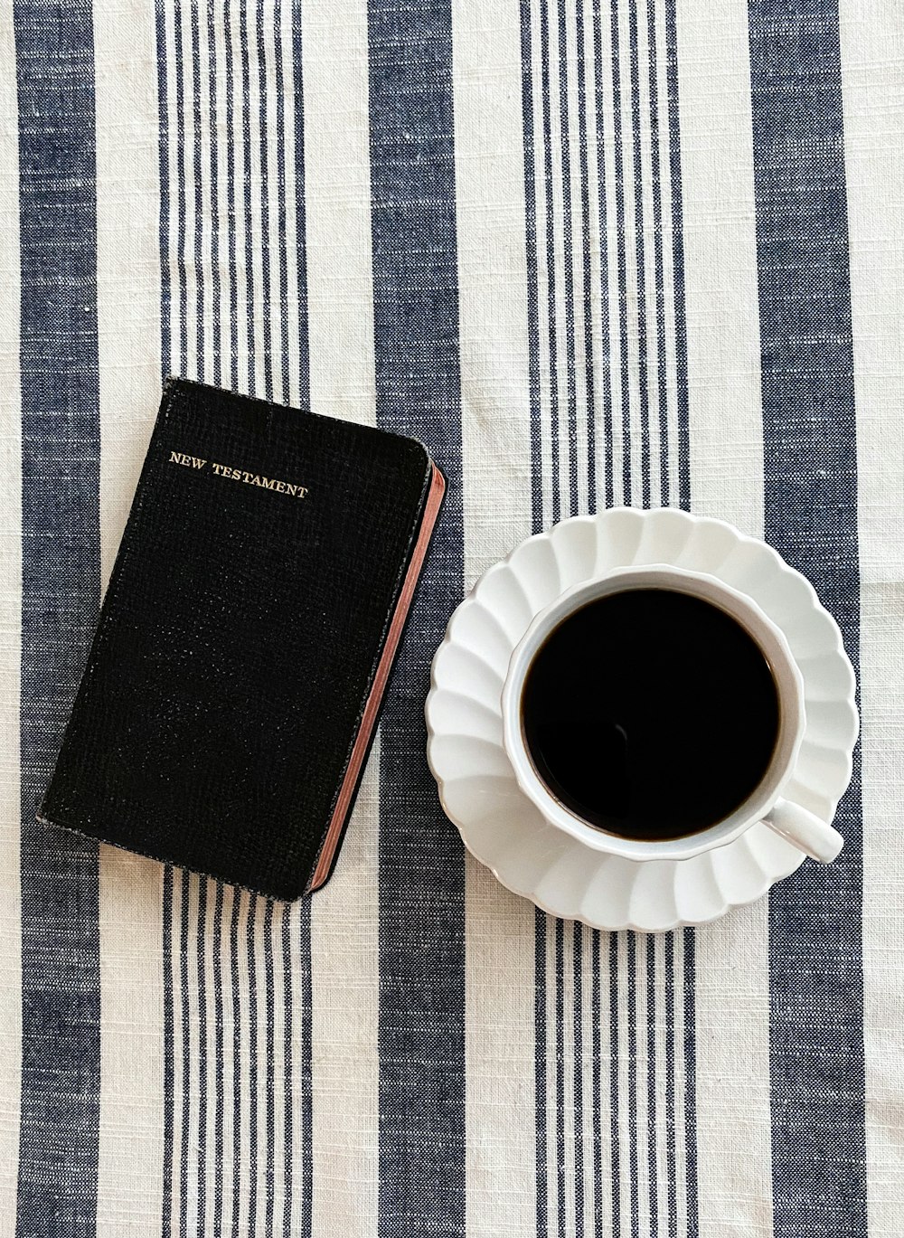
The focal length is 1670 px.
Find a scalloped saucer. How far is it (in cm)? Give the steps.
Location: (489, 764)
Opposite edges: (497, 875), (768, 549)
Span in the image = √((768 - 497)² + (875 - 549)²) = 424 px
Actual span ≈ 13.9 cm
Depth = focal length · actual span / span in the image = 1670 · 13.9 / 424 = 54.7 cm
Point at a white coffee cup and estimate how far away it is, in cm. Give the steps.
Location: (774, 772)
Opposite edges: (532, 624), (841, 842)
Span in the image = √((841 - 532)² + (842 - 624)²) = 378 px
Actual span ≈ 11.4 cm
Depth = focal length · actual span / span in the image = 1670 · 11.4 / 378 = 50.4 cm
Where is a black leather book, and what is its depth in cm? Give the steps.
Location: (247, 640)
Opposite edges: (180, 863), (310, 413)
Span in the image = √((310 - 180)² + (863 - 413)²) = 468 px
Actual span ≈ 15.8 cm
Depth = focal length · actual span / span in the image = 1670 · 15.8 / 468 = 56.4 cm
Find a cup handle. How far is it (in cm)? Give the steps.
Location: (805, 831)
Opposite edges: (770, 810), (837, 852)
Span in the image = √((837 - 770)² + (852 - 810)²) = 79 px
Actual span ≈ 2.3 cm
Depth = focal length · actual span / span in the image = 1670 · 2.3 / 79 = 48.6 cm
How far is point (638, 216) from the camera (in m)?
0.58
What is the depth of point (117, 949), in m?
0.59
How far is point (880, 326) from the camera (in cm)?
57.9
